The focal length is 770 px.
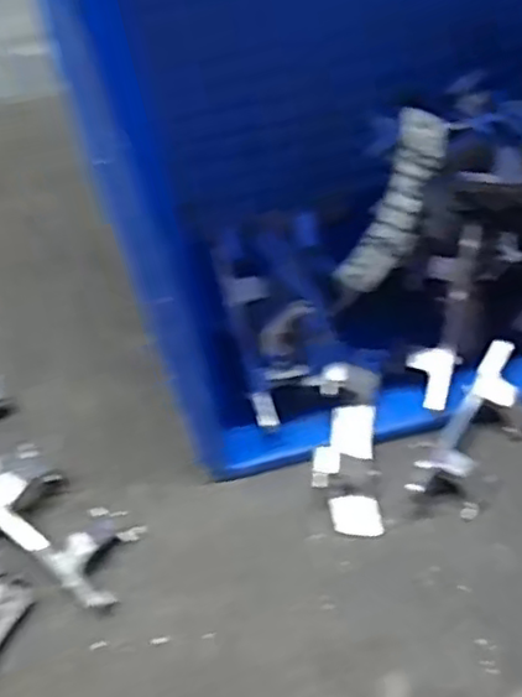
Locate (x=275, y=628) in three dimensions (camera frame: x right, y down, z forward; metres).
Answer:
(0.011, 0.194, 0.539)

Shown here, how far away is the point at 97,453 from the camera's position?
0.650m

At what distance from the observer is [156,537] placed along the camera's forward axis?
1.953ft

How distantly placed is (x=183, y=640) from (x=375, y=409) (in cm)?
22.1

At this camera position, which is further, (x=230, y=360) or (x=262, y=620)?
(x=230, y=360)

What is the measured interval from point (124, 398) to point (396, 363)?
0.235 meters

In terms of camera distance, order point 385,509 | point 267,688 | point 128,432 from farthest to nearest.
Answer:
point 128,432 > point 385,509 > point 267,688

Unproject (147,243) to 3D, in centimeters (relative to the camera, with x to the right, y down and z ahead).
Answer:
(-6.1, -5.7, 43.0)

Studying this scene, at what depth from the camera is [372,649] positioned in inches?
20.34

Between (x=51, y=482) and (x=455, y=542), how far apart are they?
31.2cm

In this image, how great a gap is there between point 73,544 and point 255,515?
13.3cm

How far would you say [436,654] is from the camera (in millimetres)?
505

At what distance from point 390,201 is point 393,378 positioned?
14.1 cm

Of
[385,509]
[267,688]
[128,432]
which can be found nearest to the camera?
[267,688]

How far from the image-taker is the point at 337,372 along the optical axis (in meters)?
0.582

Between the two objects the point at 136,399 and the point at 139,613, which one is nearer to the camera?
the point at 139,613

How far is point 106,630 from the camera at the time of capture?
0.553 meters

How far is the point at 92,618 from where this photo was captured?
560 millimetres

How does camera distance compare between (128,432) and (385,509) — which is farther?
(128,432)

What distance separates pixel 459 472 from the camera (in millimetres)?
551

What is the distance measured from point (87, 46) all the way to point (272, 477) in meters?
0.376

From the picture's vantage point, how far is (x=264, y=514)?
60.1cm

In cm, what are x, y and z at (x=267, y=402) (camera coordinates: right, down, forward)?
(0.6, 4.2, 59.0)
